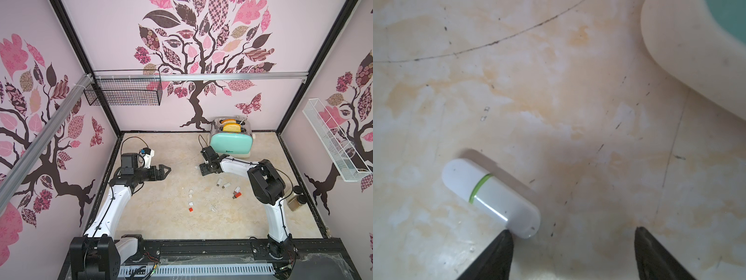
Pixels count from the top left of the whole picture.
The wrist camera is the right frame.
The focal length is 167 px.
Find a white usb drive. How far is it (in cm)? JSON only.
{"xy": [491, 197], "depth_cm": 9.3}
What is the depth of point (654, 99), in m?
0.105
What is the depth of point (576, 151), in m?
0.102
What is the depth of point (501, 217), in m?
0.095
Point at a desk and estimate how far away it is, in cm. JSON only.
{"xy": [572, 103], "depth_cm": 10.3}
